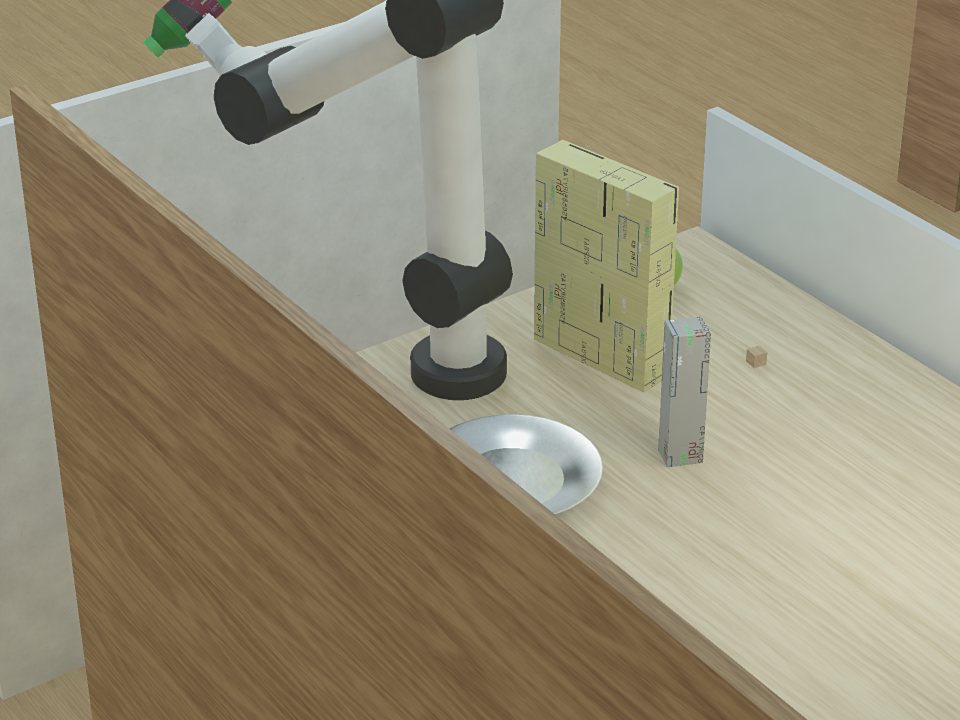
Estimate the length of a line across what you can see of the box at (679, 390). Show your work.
Physical size ≈ 5.5 cm
Edges: (661, 390), (706, 392)
Apparent size = √((706 - 661)² + (392 - 390)²) = 45 px
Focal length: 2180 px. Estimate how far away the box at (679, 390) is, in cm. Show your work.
Depth = focal length · physical size / apparent size = 2180 · 5.5 / 45 = 266.4 cm
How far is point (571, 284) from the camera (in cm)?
288.6
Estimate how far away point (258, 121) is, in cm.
276.4
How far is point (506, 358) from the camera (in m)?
2.888
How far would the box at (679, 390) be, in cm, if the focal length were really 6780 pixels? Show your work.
Depth = focal length · physical size / apparent size = 6780 · 5.5 / 45 = 828.7 cm
